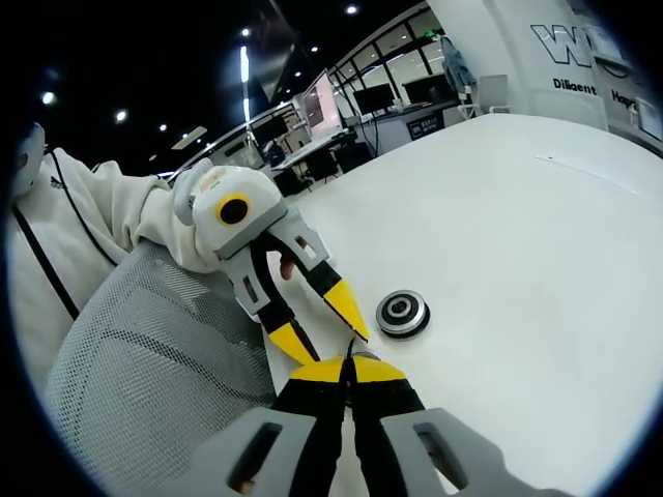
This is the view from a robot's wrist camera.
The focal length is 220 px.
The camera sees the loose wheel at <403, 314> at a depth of 0.163 m.
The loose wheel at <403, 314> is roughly 0.041 m across.
